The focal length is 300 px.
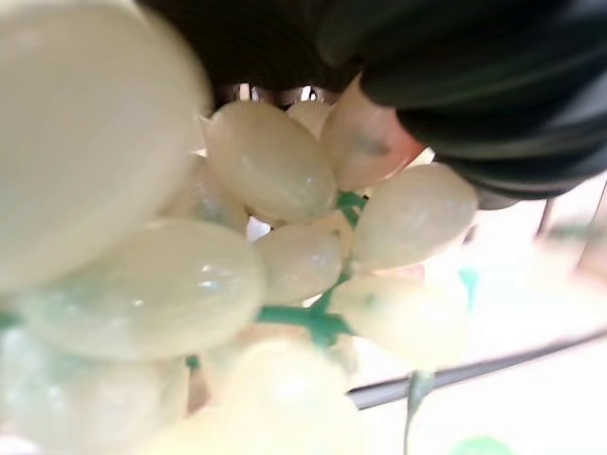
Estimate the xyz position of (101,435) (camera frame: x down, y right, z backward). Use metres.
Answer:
(0.043, -0.046, -0.066)

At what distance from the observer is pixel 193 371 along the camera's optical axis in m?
0.08

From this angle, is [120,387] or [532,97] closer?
[532,97]

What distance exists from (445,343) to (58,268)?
9.4 cm

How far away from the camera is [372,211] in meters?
0.08

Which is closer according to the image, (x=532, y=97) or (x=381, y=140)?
(x=532, y=97)

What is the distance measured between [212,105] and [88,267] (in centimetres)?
5.0

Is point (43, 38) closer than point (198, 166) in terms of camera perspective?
Yes

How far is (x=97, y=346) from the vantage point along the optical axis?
6.6 cm

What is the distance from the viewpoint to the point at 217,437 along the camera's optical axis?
3.03 inches

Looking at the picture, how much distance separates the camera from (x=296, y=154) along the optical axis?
75mm

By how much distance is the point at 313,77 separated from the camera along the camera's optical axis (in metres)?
0.08

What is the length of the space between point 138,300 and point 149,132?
37 millimetres

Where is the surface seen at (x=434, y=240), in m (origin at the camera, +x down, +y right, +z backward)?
(-0.001, 0.032, -0.077)

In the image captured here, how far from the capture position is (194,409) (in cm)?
8.1

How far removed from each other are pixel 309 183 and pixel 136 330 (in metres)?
0.05

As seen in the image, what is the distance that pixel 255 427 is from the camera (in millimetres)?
76

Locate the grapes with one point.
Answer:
(276,256)
